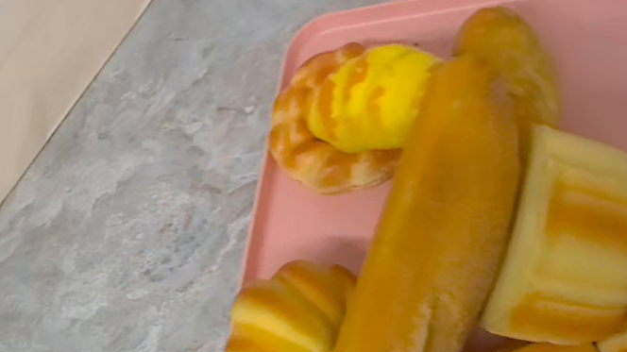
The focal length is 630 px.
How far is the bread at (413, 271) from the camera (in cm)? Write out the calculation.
Physical span ≈ 5.4 cm
Opposite edges: (367, 255), (486, 296)
Apparent span = √((486 − 367)² + (296 − 255)²) = 126 px
Distance = focal length × physical span ÷ apparent span = 630 × 5.4 ÷ 126 = 27.0 cm
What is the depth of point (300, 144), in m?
0.409
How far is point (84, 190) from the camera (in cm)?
52.4
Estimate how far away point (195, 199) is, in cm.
46.8
